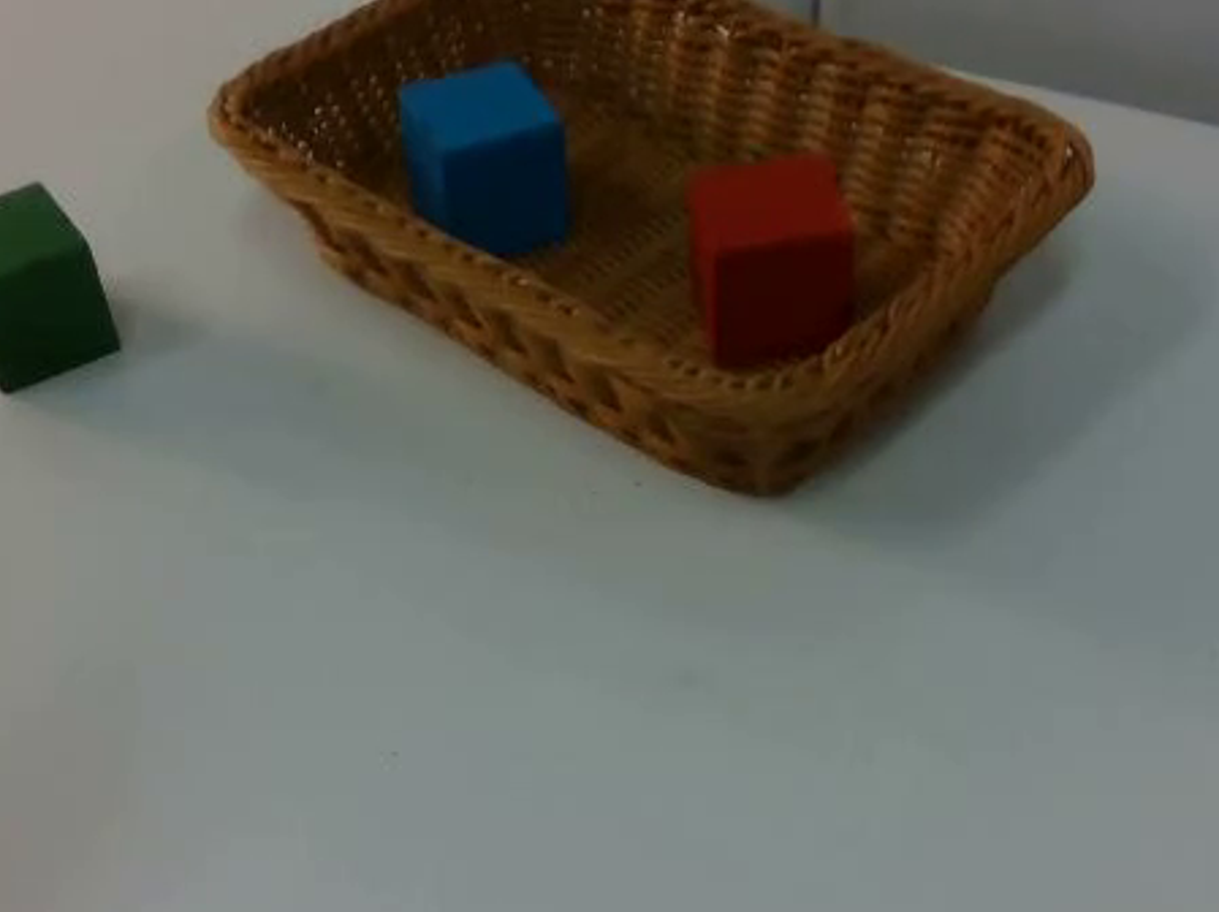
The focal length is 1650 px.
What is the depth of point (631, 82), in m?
0.695
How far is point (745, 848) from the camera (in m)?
0.469
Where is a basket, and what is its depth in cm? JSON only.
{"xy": [604, 359], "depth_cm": 52.2}
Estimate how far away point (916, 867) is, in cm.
46.1
